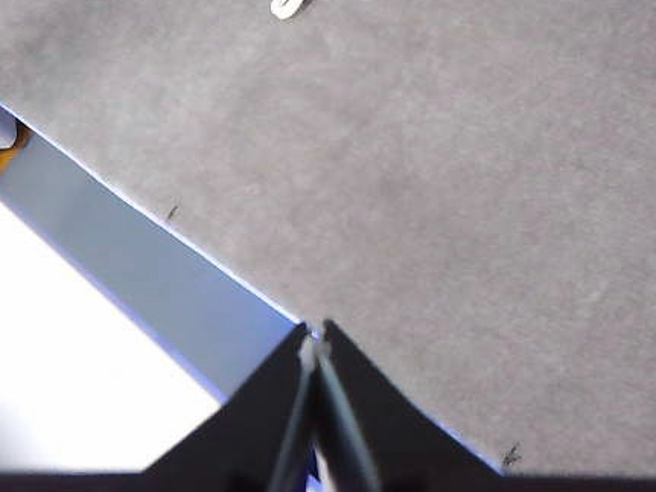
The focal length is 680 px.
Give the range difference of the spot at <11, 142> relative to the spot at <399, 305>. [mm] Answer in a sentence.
The range offset of the spot at <11, 142> beyond the spot at <399, 305> is 1211mm.
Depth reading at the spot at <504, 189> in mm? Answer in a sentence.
The depth of the spot at <504, 189> is 311mm.
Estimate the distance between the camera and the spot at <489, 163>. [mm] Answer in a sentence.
Measured from the camera, the spot at <489, 163> is 318mm away.
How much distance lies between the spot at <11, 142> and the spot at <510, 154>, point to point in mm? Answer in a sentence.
The spot at <11, 142> and the spot at <510, 154> sit about 1457mm from each other.
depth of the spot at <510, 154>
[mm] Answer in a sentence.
The depth at the spot at <510, 154> is 315mm.
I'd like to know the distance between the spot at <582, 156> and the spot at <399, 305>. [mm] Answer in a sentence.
The direct distance between the spot at <582, 156> and the spot at <399, 305> works out to 104mm.
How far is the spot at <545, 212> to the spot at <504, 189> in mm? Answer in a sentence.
Measured in 3D, the distance from the spot at <545, 212> to the spot at <504, 189> is 21mm.
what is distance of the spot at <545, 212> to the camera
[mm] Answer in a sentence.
The depth of the spot at <545, 212> is 300mm.
